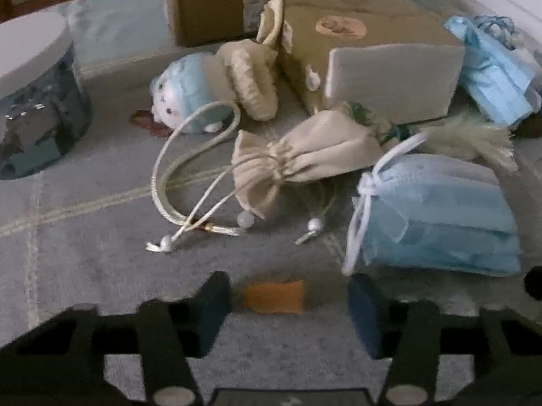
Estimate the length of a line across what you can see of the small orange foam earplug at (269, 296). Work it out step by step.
Physical size ≈ 2.5 cm
Endpoints: (244, 296), (304, 296)
Apparent size = 304 − 244 = 60 px
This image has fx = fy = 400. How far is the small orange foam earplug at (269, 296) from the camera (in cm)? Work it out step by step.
Depth = focal length × physical size ÷ apparent size = 400 × 2.5 ÷ 60 = 16.7 cm
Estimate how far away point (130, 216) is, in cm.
19.1
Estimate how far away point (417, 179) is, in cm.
16.6
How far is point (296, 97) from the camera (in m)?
0.26
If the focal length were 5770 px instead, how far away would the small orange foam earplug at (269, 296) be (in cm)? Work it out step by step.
Depth = focal length × physical size ÷ apparent size = 5770 × 2.5 ÷ 60 = 240.4 cm
